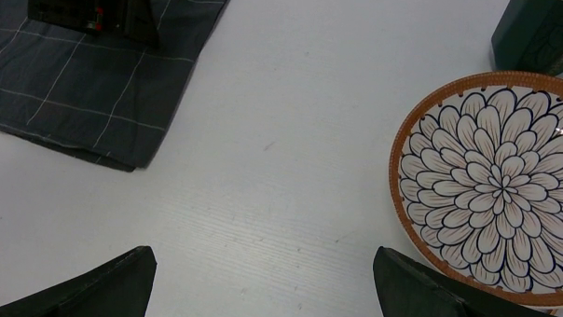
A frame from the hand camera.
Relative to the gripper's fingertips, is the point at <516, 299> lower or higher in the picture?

lower

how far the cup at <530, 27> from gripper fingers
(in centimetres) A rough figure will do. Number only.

31

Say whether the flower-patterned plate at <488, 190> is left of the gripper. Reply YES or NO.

NO

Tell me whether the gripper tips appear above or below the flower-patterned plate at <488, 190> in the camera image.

below

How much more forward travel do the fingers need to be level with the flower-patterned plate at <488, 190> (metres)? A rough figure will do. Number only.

0.14

